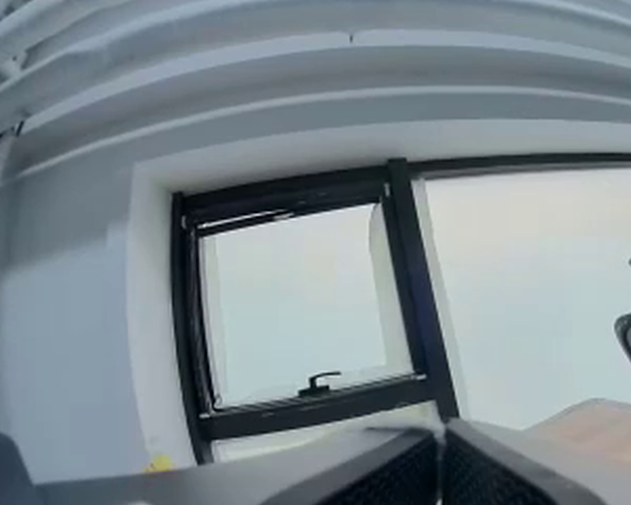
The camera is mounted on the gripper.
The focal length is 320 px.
Taking depth into account, the point at x=604, y=384 and the point at x=491, y=298 are 66 cm apart.
The camera is separated from the point at x=214, y=424 by 113 cm.
The image puts the point at x=491, y=298 at a depth of 108 cm.
